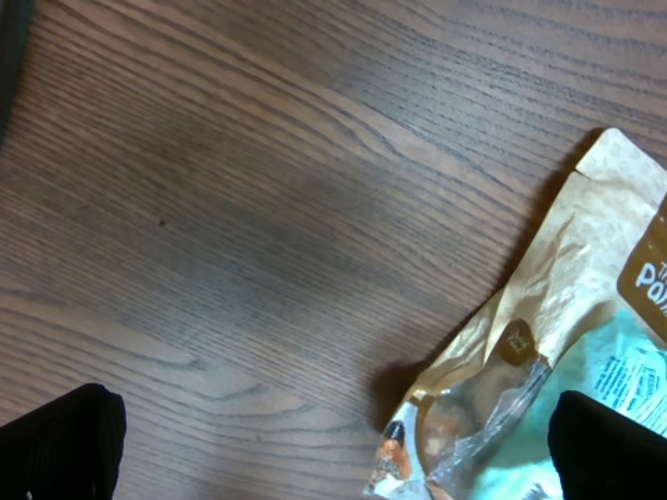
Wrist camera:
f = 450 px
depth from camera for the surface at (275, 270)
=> Around 0.240 m.
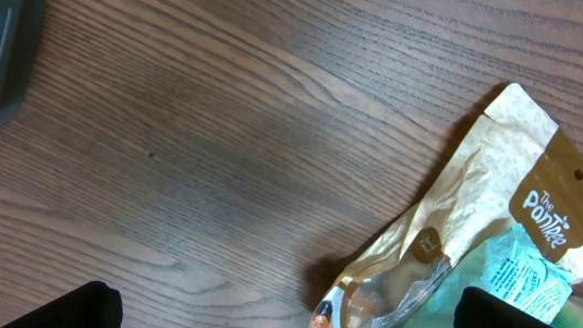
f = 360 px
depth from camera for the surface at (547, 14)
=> Around 0.219 m.
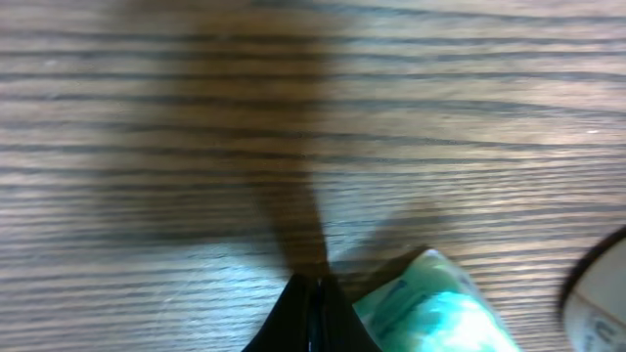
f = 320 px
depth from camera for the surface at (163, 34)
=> Around 0.069 m.
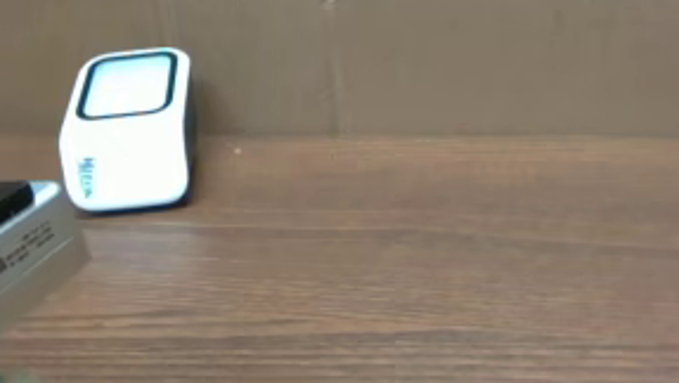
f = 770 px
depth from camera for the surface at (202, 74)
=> Around 0.660 m.
